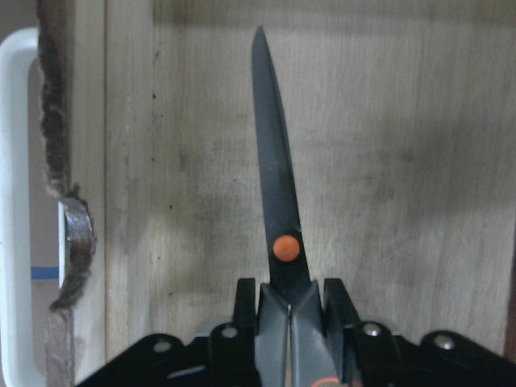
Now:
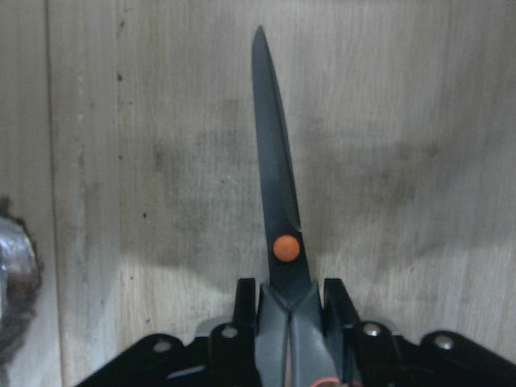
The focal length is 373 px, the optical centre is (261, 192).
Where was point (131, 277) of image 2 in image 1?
[158, 257]
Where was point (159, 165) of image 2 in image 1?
[183, 166]
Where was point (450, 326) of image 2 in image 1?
[425, 307]
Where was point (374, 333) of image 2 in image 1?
on the gripper
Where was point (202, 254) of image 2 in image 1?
[216, 239]
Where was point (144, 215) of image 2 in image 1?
[170, 207]
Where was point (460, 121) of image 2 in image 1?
[432, 133]
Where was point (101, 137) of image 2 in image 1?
[140, 143]
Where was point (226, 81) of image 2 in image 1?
[238, 100]
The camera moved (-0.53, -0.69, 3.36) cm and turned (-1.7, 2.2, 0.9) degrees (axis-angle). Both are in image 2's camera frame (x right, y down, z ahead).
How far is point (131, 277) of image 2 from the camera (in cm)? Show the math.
Same point in image 1: (158, 257)
Lens distortion: small
Corrected for the turn = (158, 257) rotated by (1.7, -2.2, -0.9) degrees = (144, 248)
Parallax in y = 248 - 277 = -29 px
Pixels from centre = 248 - 192 = 56 px
Depth = (focal length * move down - pixels from centre * move ahead) / parallax = (373 * (-0.69) - 56 * 3.36) / (-29) = (-257.37 - 188.16) / (-29) = -445.53 / (-29) = 15.4 cm
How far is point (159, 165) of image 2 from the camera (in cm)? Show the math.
Same point in image 1: (183, 166)
Lens distortion: small
Corrected for the turn = (183, 166) rotated by (1.7, -2.2, -0.9) degrees = (167, 156)
Parallax in y = 156 - 165 = -9 px, too small to triangulate
Estimated depth ~ 14.7 cm
